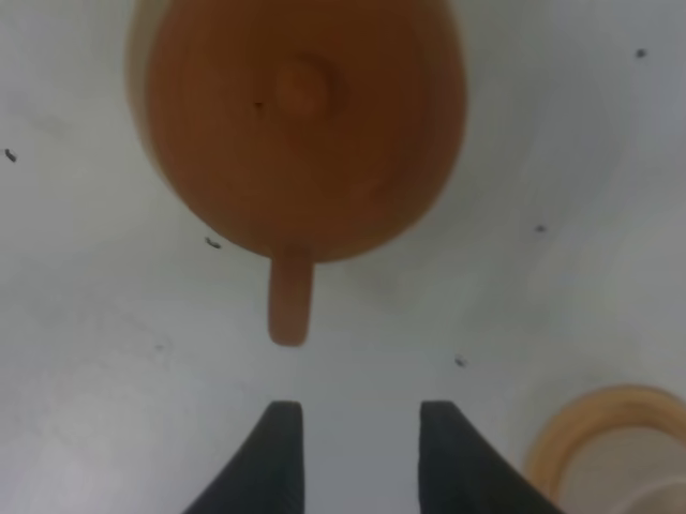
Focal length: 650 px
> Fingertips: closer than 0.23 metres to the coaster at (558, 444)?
Yes
